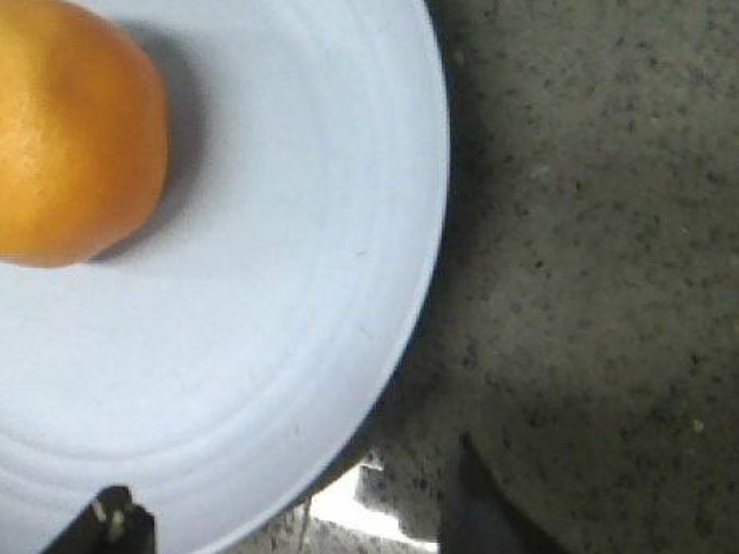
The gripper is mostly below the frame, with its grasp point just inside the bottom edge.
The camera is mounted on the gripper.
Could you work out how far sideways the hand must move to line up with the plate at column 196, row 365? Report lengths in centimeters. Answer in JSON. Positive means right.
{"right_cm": -2.8}
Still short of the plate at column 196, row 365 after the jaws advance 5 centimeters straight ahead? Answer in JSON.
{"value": true}
